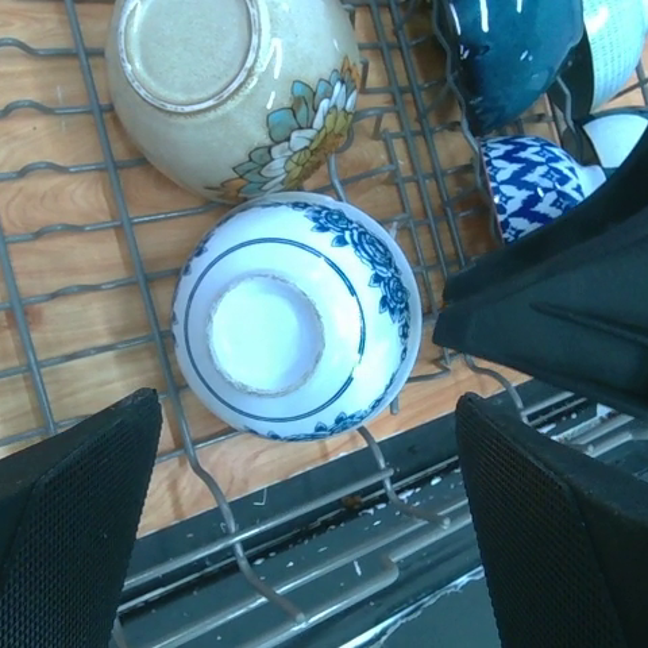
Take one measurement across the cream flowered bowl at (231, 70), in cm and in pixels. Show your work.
Actual size ~ 10.4 cm
Edges: (111, 101), (355, 101)
Size in pixels = 355 - 111 = 244 px
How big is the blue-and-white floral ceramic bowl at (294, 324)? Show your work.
Actual size ~ 10.7 cm
Edges: (178, 282), (416, 352)
Size in pixels = sqrt((416 - 178)**2 + (352 - 282)**2) = 248 px
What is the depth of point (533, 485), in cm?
9.5
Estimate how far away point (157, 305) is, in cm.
29.3
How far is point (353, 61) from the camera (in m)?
0.254
